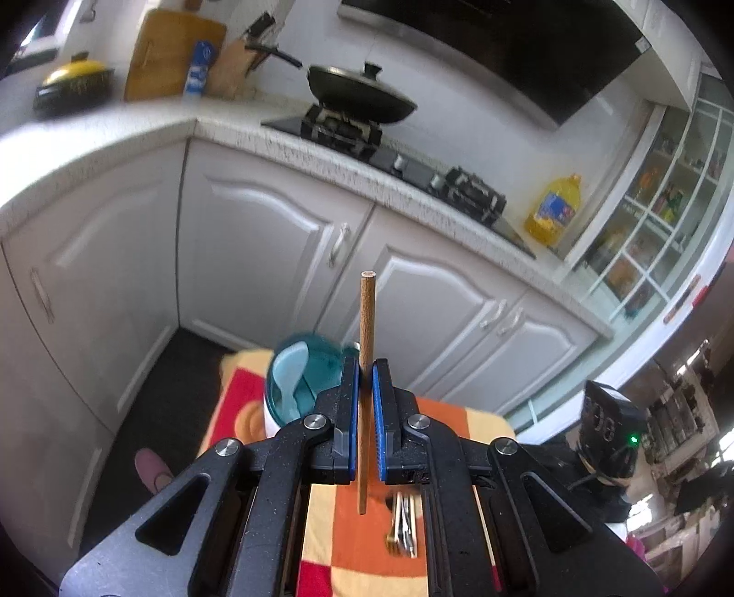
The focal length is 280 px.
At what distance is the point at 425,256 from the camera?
2.026ft

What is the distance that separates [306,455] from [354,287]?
621mm

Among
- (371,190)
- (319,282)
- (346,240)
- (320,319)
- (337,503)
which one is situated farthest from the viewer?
(320,319)

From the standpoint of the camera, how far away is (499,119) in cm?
82.5

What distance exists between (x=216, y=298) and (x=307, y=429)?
0.79 m

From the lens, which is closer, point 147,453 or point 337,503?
point 337,503

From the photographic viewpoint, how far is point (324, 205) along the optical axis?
0.56 m

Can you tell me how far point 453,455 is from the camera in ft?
0.22

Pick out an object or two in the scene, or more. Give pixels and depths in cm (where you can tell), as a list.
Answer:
- slipper [153, 468]: 50.2 cm
- teal-rimmed floral cup [293, 391]: 32.0 cm
- wok [362, 96]: 54.5 cm
- wooden chopstick [367, 312]

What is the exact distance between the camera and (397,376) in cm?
89.9

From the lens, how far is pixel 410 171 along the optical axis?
25.99 inches

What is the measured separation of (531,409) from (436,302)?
2.443 feet

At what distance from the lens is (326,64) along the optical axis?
29.96 inches

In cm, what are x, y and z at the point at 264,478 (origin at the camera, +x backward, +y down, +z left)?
(-5.6, 4.4, 2.4)

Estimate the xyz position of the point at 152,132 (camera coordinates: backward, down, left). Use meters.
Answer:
(-0.311, -0.282, 0.354)

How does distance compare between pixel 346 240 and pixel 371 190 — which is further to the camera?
pixel 346 240

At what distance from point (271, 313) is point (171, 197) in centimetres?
41.7

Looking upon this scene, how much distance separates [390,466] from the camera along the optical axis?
0.07 metres
